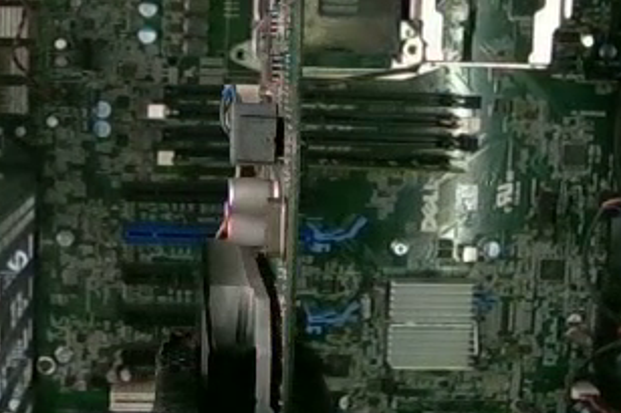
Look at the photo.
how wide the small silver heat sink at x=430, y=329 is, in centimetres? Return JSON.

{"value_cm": 4.3}

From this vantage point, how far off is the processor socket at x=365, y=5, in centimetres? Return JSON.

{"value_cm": 38.1}

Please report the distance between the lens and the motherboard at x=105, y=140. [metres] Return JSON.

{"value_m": 0.385}

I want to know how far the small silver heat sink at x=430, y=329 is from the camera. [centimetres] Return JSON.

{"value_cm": 39.2}

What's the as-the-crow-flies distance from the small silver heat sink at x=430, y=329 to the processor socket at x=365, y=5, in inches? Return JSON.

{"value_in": 6.4}

